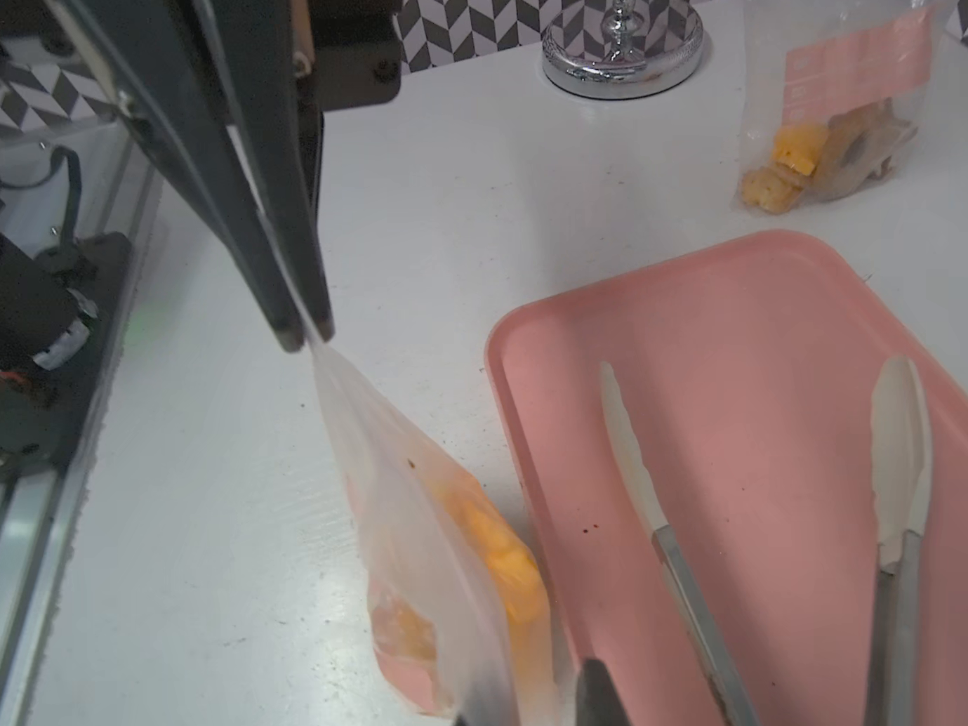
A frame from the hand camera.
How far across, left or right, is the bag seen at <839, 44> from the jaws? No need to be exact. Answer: right by 7 inches
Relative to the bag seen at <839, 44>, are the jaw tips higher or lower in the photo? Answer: lower
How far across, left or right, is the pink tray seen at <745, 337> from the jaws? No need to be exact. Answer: right by 6 inches
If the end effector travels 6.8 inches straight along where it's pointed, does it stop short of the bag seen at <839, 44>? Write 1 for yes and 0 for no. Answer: 1
